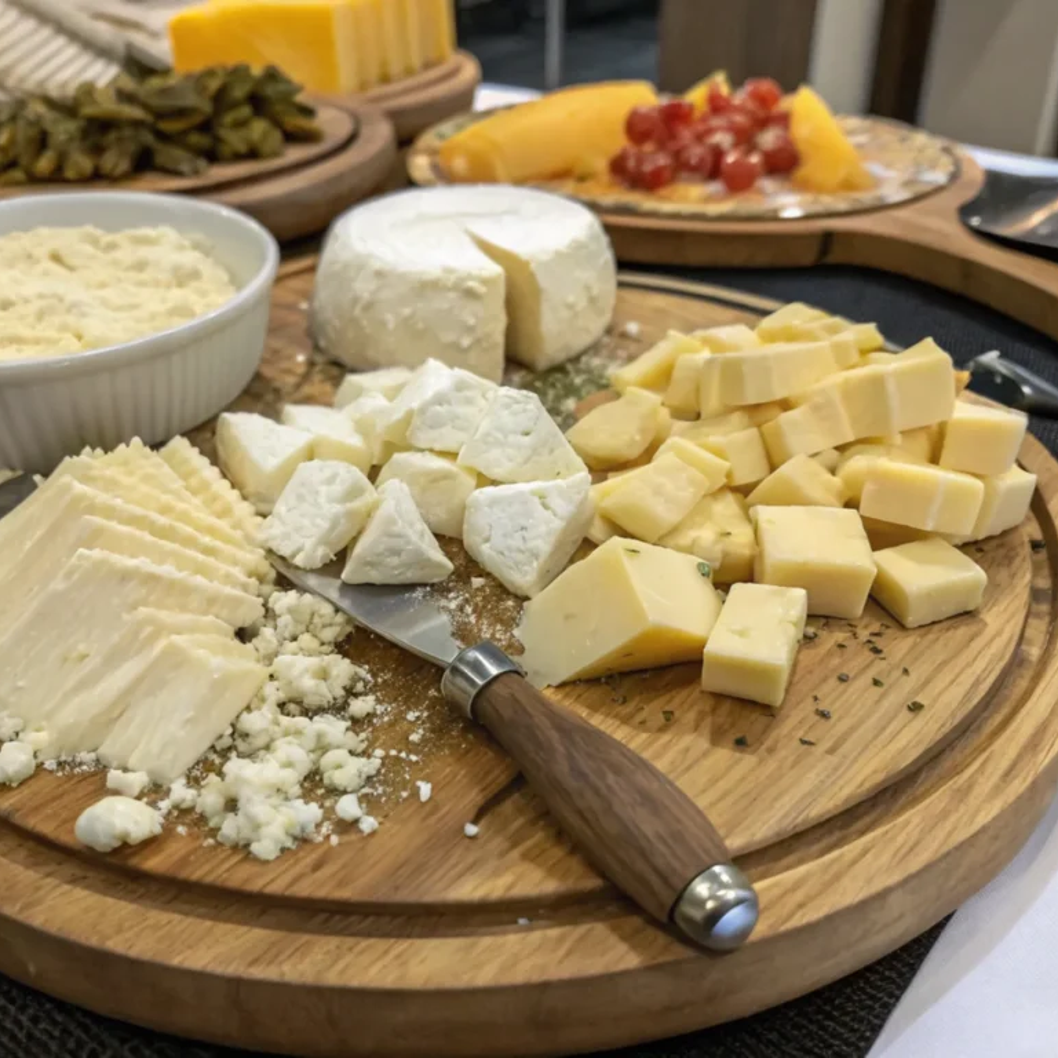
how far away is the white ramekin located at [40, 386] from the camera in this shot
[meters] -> Maybe 0.470 m.
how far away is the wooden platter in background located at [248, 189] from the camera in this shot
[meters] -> Maybe 0.682 m.
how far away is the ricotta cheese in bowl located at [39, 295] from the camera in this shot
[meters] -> Maybe 0.509 m.
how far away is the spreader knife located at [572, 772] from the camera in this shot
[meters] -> Maybe 0.358 m.
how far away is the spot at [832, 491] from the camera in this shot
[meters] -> Maybe 0.445 m.
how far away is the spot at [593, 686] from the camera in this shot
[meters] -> Maybe 0.407 m.
